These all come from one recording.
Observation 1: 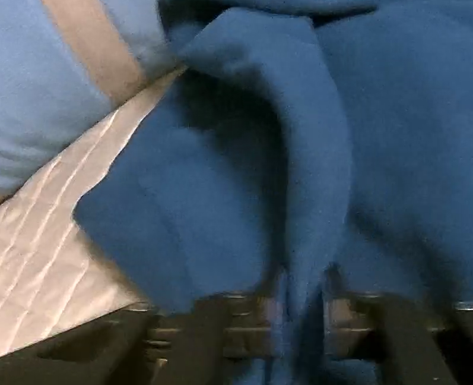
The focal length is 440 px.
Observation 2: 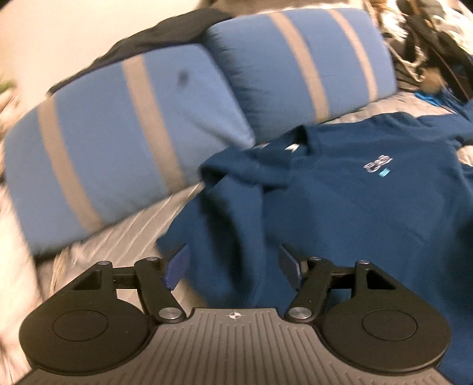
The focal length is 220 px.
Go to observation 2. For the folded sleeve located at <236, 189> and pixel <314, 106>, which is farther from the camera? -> pixel <314, 106>
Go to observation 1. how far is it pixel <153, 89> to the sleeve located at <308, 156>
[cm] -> 27.3 cm
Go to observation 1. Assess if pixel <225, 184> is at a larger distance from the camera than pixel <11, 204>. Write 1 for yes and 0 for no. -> 0
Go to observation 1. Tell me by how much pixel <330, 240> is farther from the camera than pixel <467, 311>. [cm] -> 6.0 cm
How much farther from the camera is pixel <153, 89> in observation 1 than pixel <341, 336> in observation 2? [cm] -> 34.8 cm
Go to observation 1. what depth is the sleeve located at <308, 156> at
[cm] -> 15.4 cm
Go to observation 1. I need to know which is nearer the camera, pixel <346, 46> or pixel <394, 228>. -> pixel <394, 228>
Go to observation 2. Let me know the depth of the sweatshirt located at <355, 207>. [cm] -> 26.8 cm
